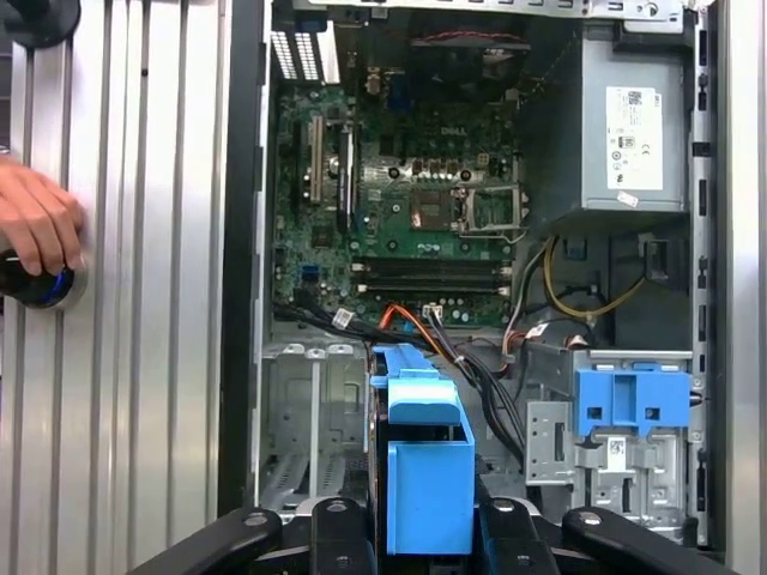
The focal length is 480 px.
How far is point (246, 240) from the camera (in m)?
0.326
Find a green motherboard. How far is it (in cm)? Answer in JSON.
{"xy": [398, 200], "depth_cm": 48.9}
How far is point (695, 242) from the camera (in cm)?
34.3
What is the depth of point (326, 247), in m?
0.483
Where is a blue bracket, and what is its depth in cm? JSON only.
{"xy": [645, 398], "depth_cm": 33.6}
